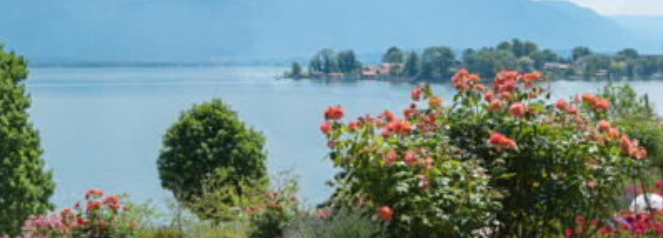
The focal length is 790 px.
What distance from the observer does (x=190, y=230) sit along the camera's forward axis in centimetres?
1917

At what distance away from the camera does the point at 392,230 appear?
9.08 metres

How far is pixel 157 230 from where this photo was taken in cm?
1852

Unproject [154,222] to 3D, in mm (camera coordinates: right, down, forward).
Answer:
(-4251, 2471, 18530)

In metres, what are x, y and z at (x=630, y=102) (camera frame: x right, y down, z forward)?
(18.44, -1.02, 50.58)

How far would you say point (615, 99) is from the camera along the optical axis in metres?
49.2

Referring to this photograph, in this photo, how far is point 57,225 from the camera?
588 inches

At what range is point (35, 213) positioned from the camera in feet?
65.9

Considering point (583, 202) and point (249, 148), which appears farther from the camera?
point (249, 148)

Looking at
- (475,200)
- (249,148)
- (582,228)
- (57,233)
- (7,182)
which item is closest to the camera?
(475,200)

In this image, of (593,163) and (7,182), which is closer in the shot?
(593,163)

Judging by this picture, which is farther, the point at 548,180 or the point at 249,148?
the point at 249,148

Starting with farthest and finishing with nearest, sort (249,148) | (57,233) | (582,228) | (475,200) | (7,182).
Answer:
(249,148)
(7,182)
(57,233)
(582,228)
(475,200)

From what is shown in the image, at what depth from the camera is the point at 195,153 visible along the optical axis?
29514 mm

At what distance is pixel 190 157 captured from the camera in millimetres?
29745

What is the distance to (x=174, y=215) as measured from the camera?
19.5 m

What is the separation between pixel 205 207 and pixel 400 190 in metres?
16.7

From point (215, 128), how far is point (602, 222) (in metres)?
20.3

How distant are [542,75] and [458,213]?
2540 mm

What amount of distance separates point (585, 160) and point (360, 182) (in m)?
2.90

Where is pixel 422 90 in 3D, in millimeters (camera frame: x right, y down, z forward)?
(1140, -359, 10160)

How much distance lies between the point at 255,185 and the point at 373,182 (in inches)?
720

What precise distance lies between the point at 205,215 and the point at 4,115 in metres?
6.47
